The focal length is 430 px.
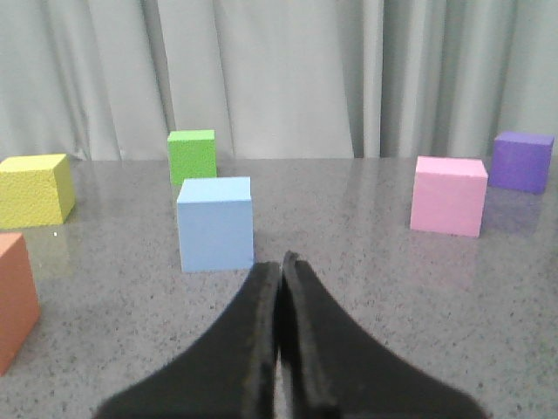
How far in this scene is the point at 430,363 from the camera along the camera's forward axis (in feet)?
0.82

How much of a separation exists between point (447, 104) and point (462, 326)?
512 mm

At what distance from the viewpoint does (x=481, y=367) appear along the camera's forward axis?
0.808 ft

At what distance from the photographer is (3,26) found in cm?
63.1

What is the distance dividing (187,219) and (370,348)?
0.28 meters

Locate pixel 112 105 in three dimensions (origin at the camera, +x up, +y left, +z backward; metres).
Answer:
(0.132, 0.260, -0.670)

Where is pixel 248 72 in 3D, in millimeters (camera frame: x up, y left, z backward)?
(185, 49, -676)

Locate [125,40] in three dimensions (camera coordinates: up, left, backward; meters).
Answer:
(0.220, 0.228, -0.636)

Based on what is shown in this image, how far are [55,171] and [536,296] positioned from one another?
0.45m

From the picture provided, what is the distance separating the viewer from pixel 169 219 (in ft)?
1.53

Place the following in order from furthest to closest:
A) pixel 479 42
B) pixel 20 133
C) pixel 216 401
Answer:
1. pixel 20 133
2. pixel 479 42
3. pixel 216 401

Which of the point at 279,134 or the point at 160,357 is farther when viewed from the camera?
the point at 279,134

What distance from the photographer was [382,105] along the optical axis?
2.336 feet

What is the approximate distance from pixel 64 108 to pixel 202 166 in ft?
0.92

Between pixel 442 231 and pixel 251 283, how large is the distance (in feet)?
1.16

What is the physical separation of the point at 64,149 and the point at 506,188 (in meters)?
0.66

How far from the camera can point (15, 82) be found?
0.66 metres

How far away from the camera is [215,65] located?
650mm

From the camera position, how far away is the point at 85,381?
9.49 inches

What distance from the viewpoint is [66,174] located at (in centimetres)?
48.4

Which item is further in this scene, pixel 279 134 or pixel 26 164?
pixel 279 134

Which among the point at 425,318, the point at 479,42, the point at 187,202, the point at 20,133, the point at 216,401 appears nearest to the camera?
the point at 216,401
